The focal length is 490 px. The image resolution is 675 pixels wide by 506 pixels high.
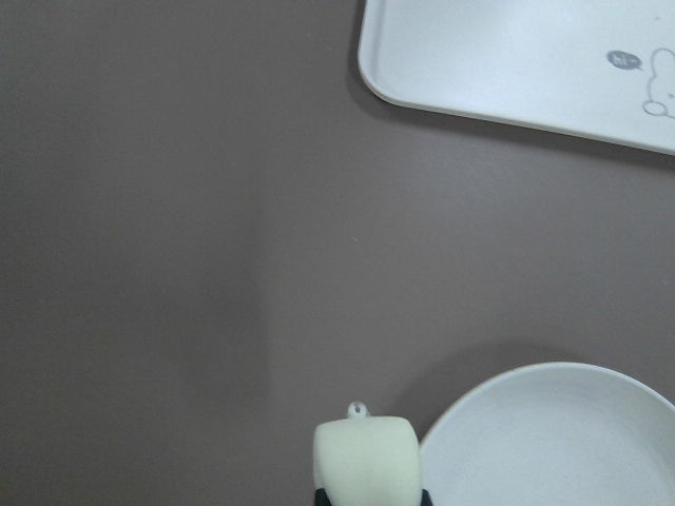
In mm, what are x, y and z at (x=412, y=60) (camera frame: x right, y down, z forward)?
(54, -141, 353)

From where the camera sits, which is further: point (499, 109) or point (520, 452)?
point (499, 109)

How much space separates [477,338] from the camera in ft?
1.000

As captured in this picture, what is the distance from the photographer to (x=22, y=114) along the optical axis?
0.312 meters

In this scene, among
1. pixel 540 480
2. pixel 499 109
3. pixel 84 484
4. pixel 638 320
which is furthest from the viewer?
pixel 499 109

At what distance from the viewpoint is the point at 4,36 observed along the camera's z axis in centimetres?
32.5

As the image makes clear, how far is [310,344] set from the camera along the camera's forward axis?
29.2 centimetres

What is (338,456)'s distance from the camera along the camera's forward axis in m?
0.133

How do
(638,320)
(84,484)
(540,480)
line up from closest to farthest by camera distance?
(84,484) < (540,480) < (638,320)

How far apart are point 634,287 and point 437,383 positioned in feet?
0.499

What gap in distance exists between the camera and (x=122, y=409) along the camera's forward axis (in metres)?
0.273

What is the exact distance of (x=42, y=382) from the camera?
272mm

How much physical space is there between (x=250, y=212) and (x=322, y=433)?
0.641 ft

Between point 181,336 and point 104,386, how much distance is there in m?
0.049

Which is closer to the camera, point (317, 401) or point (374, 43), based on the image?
point (317, 401)

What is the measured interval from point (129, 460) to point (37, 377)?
2.73 inches

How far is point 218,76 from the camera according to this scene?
33.4 centimetres

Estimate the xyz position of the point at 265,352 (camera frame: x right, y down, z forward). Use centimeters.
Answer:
(-4.3, 5.7, 28.8)

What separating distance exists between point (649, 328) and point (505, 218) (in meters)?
0.116

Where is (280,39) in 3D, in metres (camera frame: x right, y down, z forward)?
(-0.041, -0.153, 0.347)

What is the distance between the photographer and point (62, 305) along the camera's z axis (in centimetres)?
28.4

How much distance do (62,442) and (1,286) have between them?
0.318 feet

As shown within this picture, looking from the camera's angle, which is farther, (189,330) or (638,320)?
(638,320)
